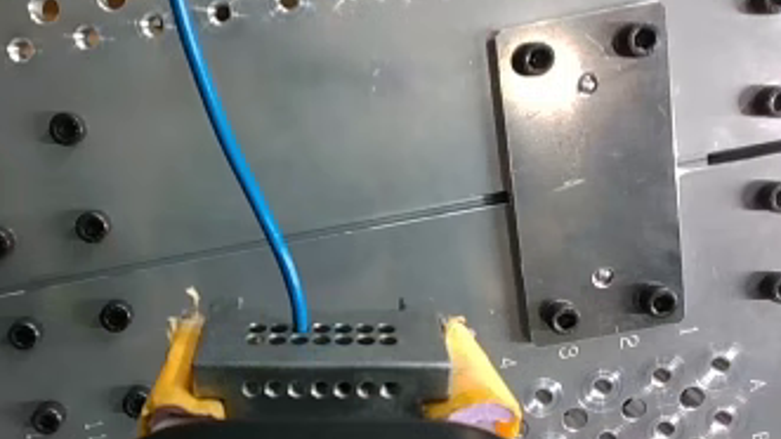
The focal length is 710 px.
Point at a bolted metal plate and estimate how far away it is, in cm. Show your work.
Location: (586, 112)
Opposite edges: (576, 16), (615, 330)
Span in pixels = √((615 − 576)² + (330 − 16)²) = 316 px
Actual span ≈ 9.9 cm
Depth = focal length × actual span ÷ span in pixels = 710 × 9.9 ÷ 316 = 22.2 cm
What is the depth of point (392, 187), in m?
0.22
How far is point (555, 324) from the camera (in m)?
0.22
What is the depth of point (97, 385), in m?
0.24
